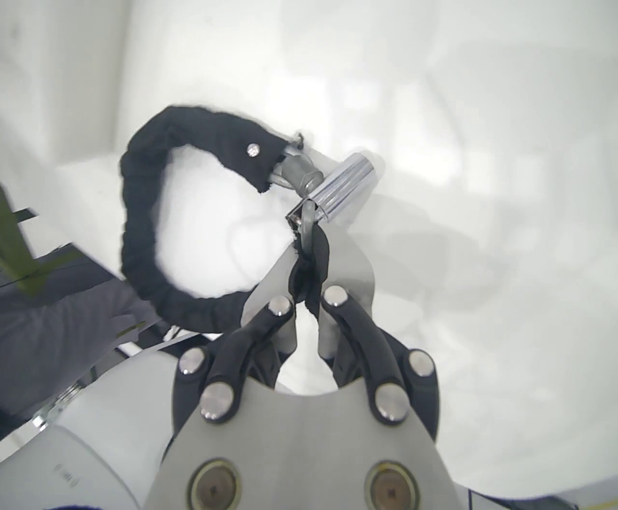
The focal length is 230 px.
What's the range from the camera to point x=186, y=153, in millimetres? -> Around 165 millimetres.
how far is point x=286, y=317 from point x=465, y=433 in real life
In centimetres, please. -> Approximately 24.4 centimetres.
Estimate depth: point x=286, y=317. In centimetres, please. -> I'd say 8.2 centimetres.
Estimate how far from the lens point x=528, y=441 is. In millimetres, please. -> Roughly 178 millimetres from the viewpoint.
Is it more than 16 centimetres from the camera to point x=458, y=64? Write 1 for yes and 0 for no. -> 0
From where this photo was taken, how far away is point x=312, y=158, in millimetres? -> It's 135 millimetres away.
